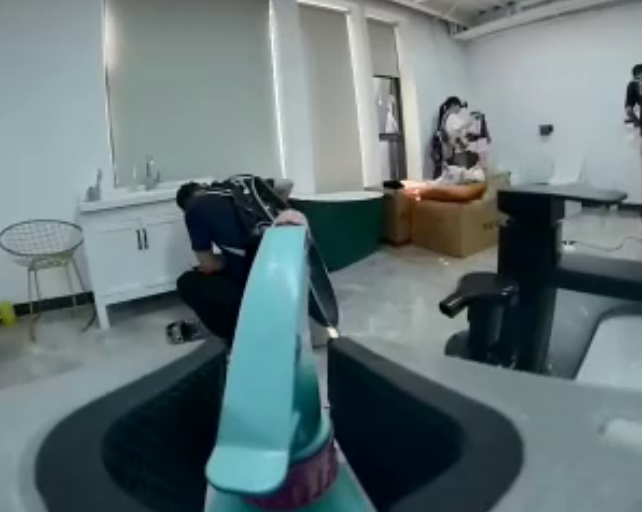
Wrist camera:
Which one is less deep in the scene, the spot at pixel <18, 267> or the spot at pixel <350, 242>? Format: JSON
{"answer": "spot at pixel <18, 267>"}
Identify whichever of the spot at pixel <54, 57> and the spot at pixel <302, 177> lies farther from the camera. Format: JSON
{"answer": "spot at pixel <302, 177>"}
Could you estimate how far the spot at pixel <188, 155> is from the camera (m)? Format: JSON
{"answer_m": 2.47}
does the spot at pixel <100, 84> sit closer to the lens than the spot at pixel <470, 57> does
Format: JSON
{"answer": true}
